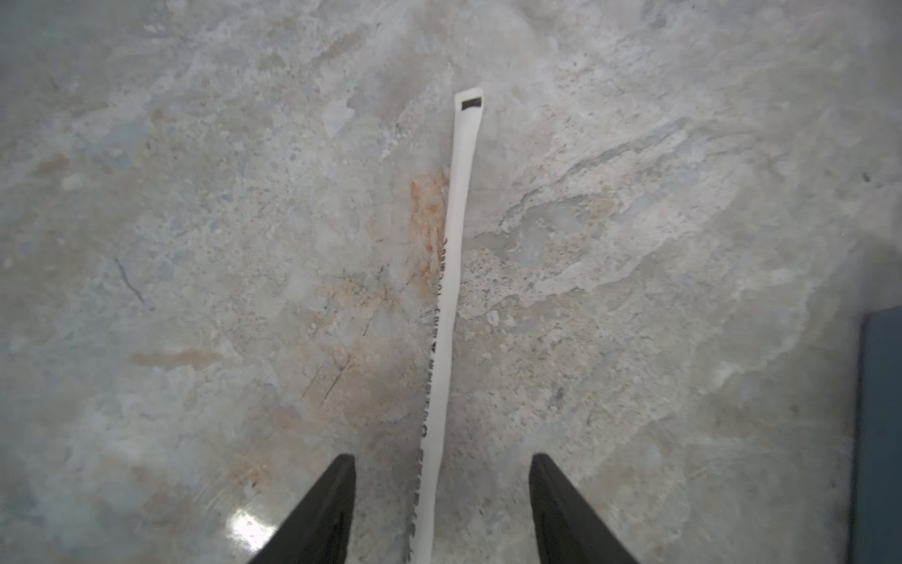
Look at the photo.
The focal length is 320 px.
Q1. In end-effector terms, how much left/right and up/down until the tool tip points at the loose white straw at (448, 293)?
A1. Right by 0.1 cm, then up by 2.6 cm.

Q2. Advance the TCP 3 cm along its approach direction: would it remain short of the loose white straw at (448, 293)? (yes/no)
A2. Yes.

